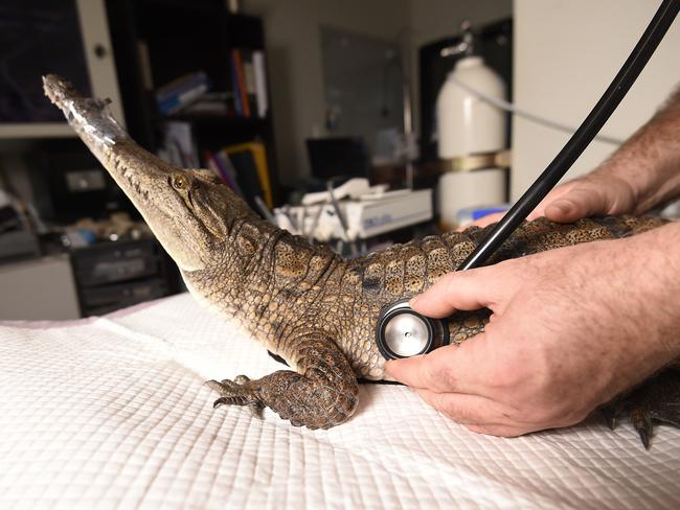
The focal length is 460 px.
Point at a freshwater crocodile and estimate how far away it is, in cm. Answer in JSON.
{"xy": [310, 279], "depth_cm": 33.0}
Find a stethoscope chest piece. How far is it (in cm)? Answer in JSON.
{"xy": [408, 331], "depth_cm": 27.3}
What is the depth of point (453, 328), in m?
0.280
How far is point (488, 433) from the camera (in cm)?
23.9
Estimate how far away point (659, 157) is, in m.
0.390
